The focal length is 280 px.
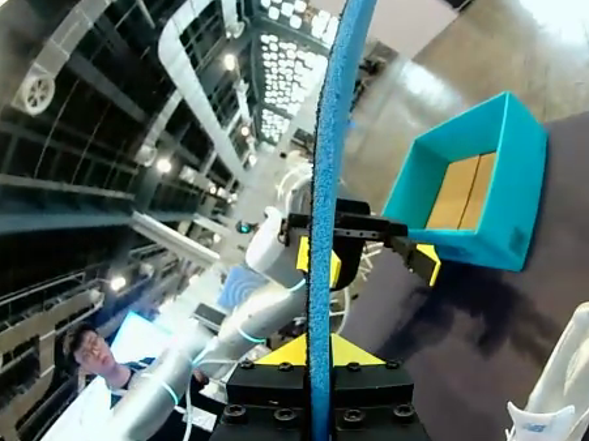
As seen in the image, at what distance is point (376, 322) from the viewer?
2.339 ft

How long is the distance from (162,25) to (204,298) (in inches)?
227.68

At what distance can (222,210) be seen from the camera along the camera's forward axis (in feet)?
27.706

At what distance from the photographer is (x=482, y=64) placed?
7.109 feet

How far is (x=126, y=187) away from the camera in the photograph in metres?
6.259

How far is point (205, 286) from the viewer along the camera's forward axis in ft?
20.123

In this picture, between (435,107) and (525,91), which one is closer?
(525,91)

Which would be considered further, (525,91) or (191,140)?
(191,140)

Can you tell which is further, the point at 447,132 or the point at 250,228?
the point at 250,228

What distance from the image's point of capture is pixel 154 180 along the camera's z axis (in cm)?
683.6

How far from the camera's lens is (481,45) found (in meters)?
2.294

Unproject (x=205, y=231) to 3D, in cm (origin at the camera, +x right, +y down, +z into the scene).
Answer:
(-277.0, 32.2, 826.2)

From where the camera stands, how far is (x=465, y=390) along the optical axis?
323 millimetres

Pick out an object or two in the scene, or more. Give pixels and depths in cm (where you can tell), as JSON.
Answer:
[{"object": "shoebox", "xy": [473, 193], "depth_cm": 54.8}, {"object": "insole", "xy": [336, 175]}]

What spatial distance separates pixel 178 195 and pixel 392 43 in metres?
7.363

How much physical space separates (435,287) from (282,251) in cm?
35.3

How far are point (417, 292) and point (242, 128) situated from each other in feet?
28.222

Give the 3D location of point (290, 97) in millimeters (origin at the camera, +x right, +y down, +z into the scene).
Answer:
(-188, -3895, 8086)
